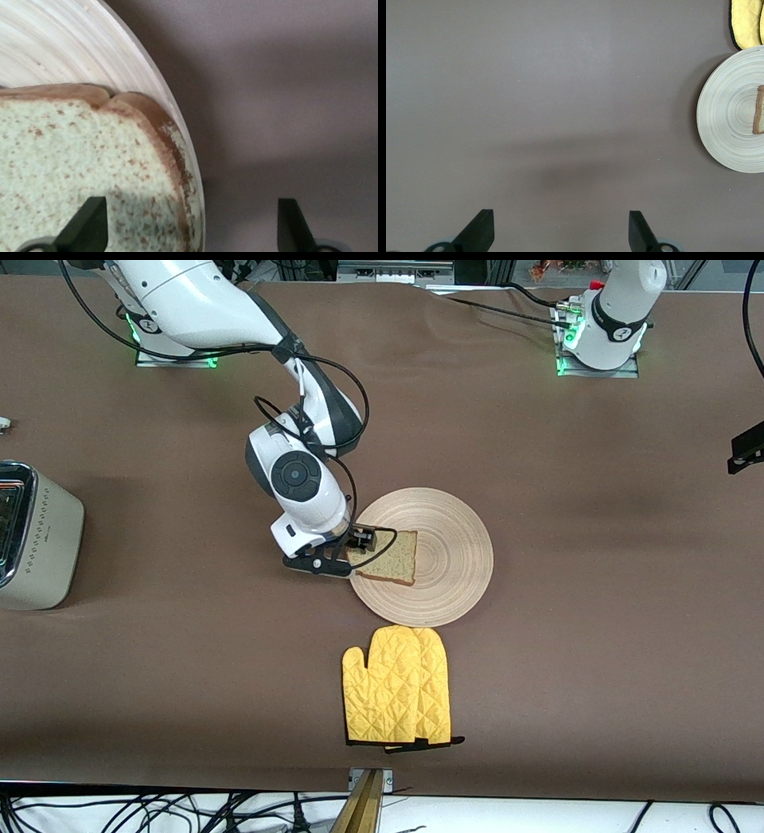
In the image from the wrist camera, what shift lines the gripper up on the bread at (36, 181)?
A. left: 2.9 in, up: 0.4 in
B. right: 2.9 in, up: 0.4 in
A. left: 2.9 in, up: 0.4 in
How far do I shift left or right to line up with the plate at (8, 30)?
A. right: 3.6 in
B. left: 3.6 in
B. left: 3.6 in
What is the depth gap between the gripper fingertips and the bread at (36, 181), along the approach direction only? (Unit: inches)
0.3 in
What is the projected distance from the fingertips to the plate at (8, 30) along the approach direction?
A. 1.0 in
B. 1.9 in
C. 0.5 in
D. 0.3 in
A. 1.0 in
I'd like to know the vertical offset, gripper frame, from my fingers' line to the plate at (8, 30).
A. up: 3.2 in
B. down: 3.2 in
A. up: 3.2 in
